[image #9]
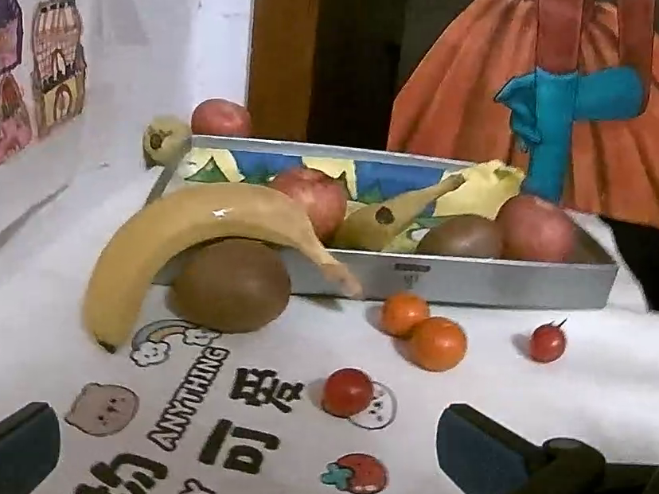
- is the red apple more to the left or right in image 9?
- left
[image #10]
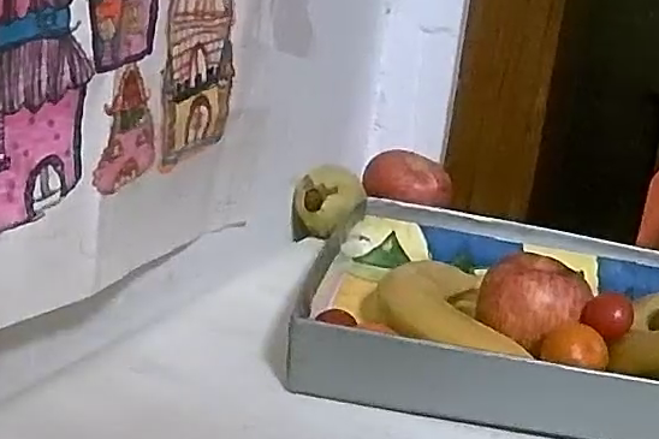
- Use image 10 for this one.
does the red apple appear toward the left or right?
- right
